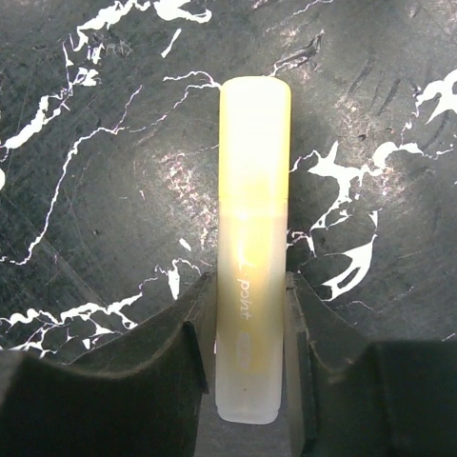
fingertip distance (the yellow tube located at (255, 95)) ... 6.4 cm.
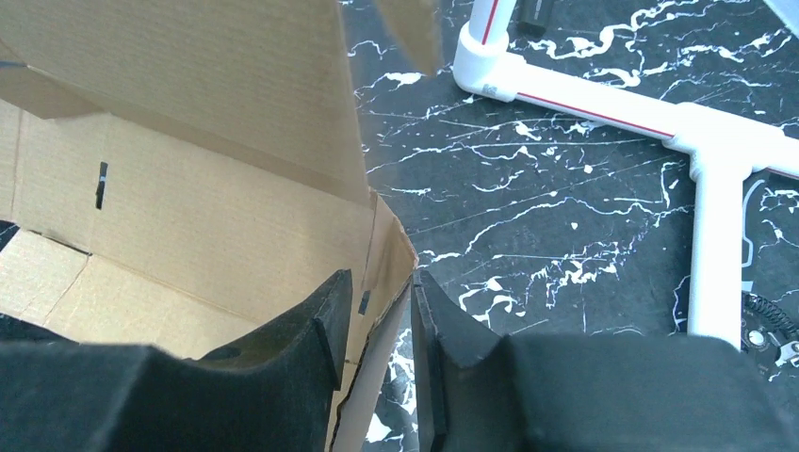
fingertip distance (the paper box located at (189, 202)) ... 15.1 cm.
